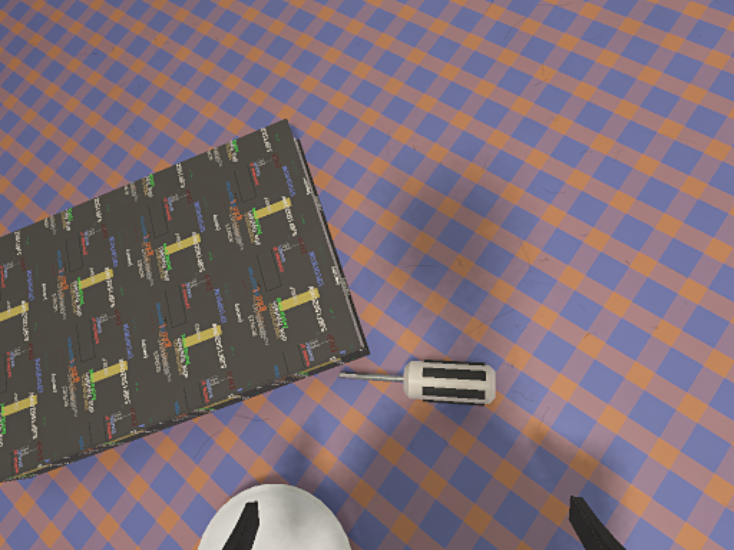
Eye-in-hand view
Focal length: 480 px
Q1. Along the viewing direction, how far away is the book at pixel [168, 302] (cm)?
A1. About 27.8 cm from the camera.

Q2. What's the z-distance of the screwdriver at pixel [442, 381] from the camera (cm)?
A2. 24.2 cm from the camera.

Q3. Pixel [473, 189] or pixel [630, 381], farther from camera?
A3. I think pixel [473, 189].

